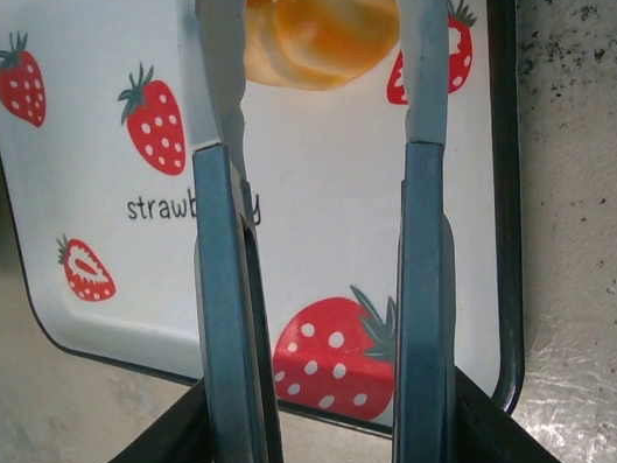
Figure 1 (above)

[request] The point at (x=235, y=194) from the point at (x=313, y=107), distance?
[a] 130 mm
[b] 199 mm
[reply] [a]
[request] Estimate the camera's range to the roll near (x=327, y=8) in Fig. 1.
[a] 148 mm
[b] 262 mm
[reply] [a]
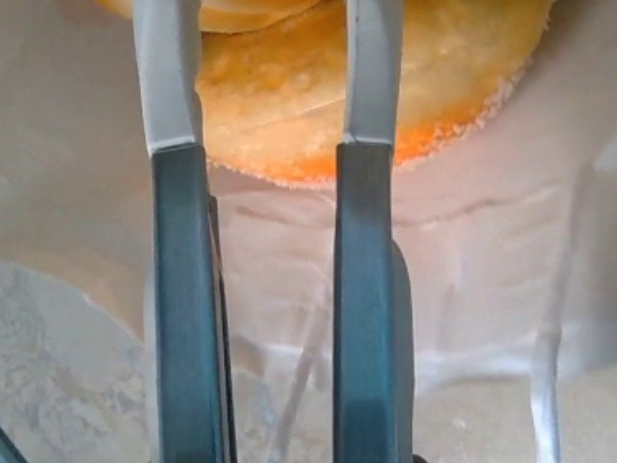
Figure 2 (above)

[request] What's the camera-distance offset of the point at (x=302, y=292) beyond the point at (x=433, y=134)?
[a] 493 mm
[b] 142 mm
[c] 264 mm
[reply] [b]
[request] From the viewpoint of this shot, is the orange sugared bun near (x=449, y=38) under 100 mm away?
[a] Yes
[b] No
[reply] [b]
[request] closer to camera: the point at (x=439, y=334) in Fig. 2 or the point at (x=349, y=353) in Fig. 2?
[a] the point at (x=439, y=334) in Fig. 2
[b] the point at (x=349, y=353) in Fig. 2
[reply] [b]
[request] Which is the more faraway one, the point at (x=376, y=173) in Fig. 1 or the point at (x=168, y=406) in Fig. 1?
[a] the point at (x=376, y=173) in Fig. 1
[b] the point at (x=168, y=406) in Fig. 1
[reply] [b]
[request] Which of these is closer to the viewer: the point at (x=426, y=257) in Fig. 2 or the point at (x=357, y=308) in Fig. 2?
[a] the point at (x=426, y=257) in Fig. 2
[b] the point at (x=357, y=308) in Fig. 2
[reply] [b]
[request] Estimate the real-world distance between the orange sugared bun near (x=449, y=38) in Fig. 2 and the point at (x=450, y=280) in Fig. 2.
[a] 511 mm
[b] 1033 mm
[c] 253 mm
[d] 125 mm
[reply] [d]
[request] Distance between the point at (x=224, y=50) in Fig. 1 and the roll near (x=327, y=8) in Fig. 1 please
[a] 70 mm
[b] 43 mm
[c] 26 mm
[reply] [a]
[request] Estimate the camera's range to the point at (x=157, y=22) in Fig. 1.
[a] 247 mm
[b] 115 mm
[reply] [a]
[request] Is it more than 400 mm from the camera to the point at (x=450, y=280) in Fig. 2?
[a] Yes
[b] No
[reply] [b]
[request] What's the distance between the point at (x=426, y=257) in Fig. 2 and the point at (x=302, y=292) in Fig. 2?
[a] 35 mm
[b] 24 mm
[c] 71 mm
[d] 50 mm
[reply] [c]
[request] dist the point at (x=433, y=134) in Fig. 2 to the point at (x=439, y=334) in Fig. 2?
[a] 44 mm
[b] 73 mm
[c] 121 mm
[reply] [c]
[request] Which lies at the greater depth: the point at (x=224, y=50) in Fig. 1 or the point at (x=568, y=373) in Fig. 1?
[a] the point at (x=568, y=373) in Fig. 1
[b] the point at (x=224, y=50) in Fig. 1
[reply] [a]
